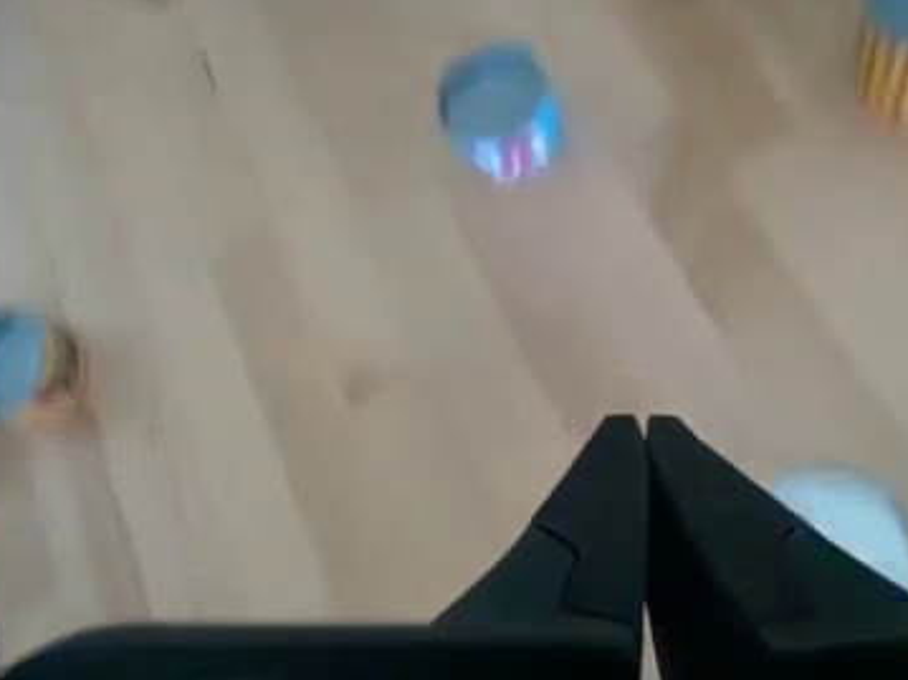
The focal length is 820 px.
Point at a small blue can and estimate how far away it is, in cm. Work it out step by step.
Position in the image: (496, 97)
Edge pixels: (473, 54), (527, 176)
Size in pixels = √((527 − 473)² + (176 − 54)²) = 133 px
Actual size ≈ 7.5 cm
Distance from the camera = focal length × actual size / size in pixels = 820 × 7.5 / 133 = 46.2 cm
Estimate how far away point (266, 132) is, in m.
0.504
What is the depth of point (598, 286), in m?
0.427
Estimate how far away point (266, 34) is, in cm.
52.7
